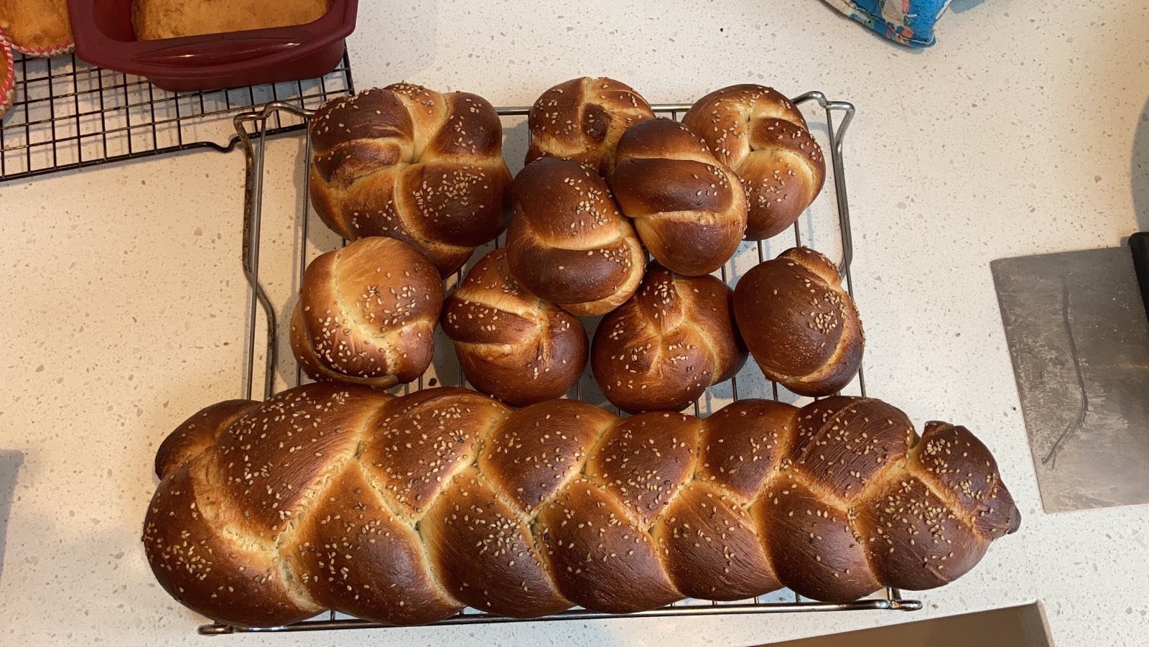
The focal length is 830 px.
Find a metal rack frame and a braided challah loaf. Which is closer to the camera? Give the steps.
Metal rack frame: at (250, 270), depth ≈ 48.5 cm
Braided challah loaf: at (557, 508), depth ≈ 39.4 cm
Compare the depths: 39.4 < 48.5
Answer: braided challah loaf
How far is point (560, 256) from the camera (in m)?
0.41
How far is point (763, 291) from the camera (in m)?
0.42
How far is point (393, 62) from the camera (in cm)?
55.4
